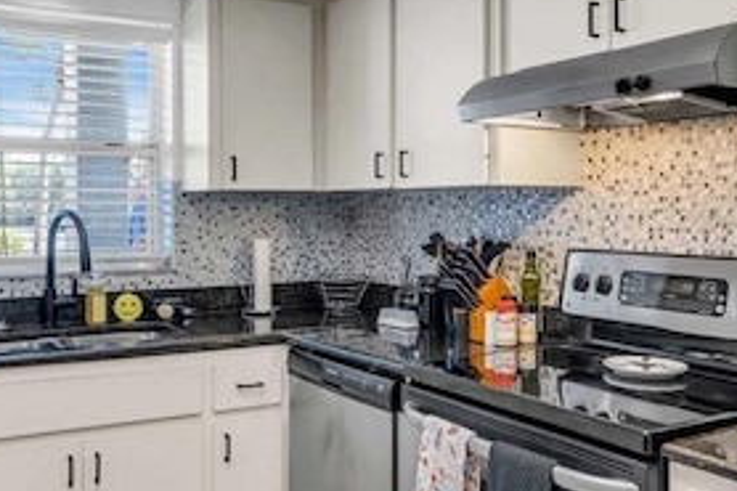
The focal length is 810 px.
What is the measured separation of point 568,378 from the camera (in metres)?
2.00

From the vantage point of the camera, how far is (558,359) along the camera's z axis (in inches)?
87.5

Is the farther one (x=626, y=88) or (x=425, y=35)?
(x=425, y=35)

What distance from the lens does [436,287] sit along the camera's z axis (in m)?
2.77

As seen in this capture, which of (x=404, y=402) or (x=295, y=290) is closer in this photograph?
(x=404, y=402)

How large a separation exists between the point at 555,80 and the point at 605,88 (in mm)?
163

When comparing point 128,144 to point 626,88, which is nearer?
point 626,88

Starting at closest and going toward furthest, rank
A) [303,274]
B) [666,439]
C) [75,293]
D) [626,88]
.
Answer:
1. [666,439]
2. [626,88]
3. [75,293]
4. [303,274]

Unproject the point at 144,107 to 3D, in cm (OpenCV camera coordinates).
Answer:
(-94, -58, 332)

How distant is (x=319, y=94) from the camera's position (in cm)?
328

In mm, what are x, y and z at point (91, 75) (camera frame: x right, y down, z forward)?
(-1127, -693, 3198)

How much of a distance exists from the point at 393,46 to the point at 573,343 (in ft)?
3.93

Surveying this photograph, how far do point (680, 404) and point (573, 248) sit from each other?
868 mm

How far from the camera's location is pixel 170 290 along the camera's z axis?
331 cm

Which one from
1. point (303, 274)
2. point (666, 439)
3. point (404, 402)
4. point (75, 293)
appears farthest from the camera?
point (303, 274)

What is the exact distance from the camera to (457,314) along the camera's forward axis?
2.57m

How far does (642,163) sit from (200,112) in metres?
1.66

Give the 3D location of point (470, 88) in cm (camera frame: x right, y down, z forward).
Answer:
(31, -48, 242)

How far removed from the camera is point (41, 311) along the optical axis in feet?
9.84

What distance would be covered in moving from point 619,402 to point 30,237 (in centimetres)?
230

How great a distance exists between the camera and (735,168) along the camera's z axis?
2.13 m

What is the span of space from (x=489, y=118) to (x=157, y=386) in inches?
52.2

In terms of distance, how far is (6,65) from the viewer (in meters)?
3.03
